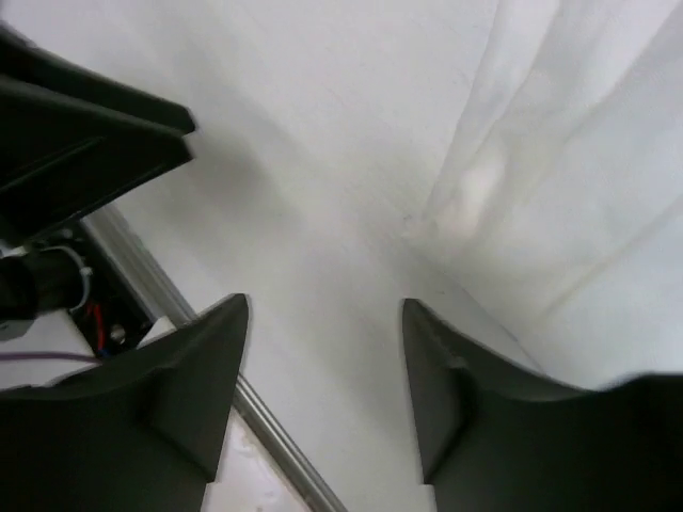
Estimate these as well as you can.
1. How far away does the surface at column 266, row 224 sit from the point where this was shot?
The surface at column 266, row 224 sits about 339 mm away.
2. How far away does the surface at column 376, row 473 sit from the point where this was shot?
The surface at column 376, row 473 sits about 327 mm away.
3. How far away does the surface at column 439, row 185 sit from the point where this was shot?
The surface at column 439, row 185 sits about 270 mm away.
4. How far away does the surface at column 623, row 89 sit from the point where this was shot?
The surface at column 623, row 89 sits about 219 mm away.
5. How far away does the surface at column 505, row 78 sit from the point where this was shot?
The surface at column 505, row 78 sits about 244 mm away.
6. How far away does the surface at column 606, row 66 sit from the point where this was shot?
The surface at column 606, row 66 sits about 221 mm away.
